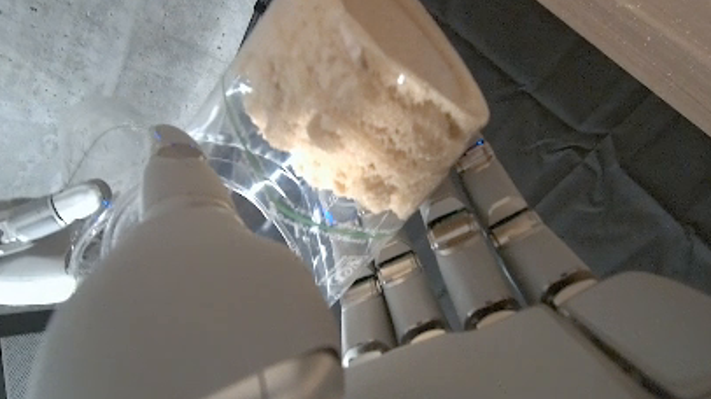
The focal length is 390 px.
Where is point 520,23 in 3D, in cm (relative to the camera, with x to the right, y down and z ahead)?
(22.0, -21.2, 53.6)

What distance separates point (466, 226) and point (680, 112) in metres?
0.436

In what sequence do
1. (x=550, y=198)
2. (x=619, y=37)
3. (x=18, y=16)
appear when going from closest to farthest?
1. (x=619, y=37)
2. (x=550, y=198)
3. (x=18, y=16)

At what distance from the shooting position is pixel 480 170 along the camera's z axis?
0.119 metres

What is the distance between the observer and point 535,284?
0.296 feet

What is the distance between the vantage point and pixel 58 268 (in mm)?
265

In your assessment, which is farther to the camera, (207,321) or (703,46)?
(703,46)

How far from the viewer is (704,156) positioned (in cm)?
39.4

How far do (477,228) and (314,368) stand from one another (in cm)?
7.3

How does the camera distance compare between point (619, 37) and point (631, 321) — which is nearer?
point (631, 321)

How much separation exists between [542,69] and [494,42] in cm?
8.1

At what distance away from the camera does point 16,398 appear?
3.841ft

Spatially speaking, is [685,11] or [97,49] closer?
[685,11]

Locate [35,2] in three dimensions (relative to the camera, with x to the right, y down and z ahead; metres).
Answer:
(-0.625, -0.351, 0.804)

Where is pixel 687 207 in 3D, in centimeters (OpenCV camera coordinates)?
(34.1, 0.9, 39.8)

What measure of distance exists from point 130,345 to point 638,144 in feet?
1.698

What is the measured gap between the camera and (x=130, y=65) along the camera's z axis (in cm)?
97.4

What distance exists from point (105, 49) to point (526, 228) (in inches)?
42.14

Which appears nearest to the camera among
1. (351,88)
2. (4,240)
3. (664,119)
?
(351,88)

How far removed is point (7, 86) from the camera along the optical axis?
873mm

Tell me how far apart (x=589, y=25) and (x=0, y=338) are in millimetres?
1732

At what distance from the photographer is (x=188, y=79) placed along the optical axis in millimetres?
1074

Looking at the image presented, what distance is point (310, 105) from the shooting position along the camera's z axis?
89 millimetres
